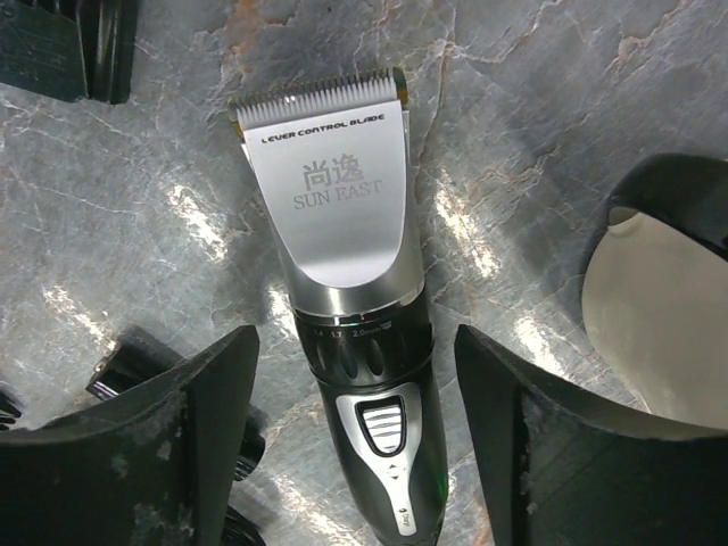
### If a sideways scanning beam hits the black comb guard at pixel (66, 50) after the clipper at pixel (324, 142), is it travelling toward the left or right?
left

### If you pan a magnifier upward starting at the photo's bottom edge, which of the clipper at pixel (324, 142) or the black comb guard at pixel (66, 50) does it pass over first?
the clipper

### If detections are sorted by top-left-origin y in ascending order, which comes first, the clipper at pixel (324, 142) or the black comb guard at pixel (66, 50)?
the black comb guard

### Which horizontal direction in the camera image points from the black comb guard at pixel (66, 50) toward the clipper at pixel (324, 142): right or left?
right

